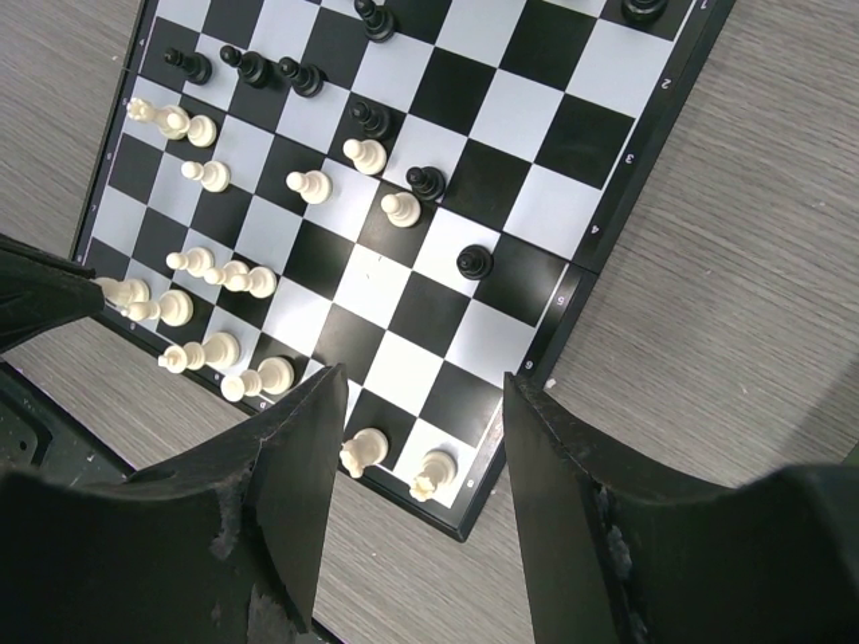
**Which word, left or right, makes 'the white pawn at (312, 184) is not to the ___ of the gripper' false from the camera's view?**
left

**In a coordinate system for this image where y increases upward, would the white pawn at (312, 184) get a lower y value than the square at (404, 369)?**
no

